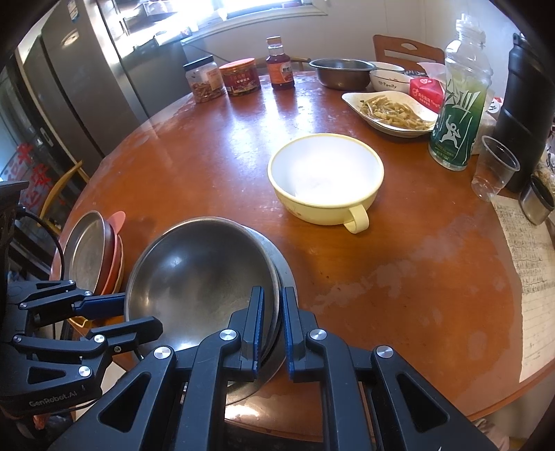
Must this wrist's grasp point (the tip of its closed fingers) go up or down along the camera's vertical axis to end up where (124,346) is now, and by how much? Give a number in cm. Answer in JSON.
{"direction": "down", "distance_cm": 3.0}

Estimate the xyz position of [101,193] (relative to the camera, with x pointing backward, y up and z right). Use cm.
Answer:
(-36.5, 10.0, -39.3)

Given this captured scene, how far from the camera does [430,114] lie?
260mm

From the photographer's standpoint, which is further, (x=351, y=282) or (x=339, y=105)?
(x=339, y=105)

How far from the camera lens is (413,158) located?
0.793 ft

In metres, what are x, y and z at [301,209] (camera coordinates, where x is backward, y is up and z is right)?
(-0.178, 0.024, 0.024)

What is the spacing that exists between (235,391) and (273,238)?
0.145 m

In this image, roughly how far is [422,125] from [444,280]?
0.270 meters

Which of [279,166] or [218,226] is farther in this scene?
[279,166]

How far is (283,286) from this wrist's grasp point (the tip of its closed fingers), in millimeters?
8

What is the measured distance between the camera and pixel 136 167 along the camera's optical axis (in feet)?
1.242

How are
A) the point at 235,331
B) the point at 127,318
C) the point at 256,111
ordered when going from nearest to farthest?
the point at 235,331 < the point at 127,318 < the point at 256,111

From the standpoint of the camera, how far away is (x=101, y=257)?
0.208 m

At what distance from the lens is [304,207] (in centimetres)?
17.6

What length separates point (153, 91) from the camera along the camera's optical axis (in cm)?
79.6

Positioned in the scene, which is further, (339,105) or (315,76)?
(315,76)

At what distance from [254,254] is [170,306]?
0.082 m

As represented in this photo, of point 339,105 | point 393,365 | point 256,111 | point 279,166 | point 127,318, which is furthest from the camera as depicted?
point 256,111

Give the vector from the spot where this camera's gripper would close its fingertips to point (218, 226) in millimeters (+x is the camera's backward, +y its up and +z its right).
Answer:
(-20, 44, -40)

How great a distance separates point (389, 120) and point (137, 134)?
0.680 metres

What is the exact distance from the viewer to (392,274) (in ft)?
0.550

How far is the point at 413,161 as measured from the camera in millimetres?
238

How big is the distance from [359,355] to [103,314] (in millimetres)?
173

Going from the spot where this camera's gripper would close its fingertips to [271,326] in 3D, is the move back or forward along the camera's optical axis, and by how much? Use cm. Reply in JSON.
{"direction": "back", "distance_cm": 2.3}

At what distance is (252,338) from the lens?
0.253 feet

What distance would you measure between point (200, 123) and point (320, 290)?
17.58 inches

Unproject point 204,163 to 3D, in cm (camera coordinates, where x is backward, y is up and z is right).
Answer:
(-31.6, 11.7, -11.0)
